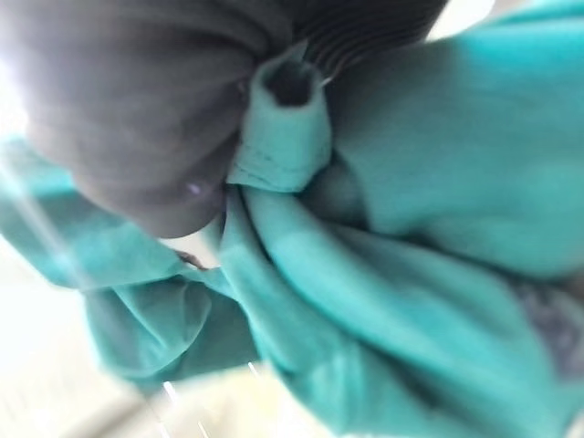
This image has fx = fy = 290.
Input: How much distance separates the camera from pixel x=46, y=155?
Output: 3.3 inches
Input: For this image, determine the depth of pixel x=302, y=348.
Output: 4.1 inches
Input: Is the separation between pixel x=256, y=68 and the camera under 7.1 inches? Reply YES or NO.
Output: YES
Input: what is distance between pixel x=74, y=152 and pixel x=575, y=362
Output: 6.4 inches
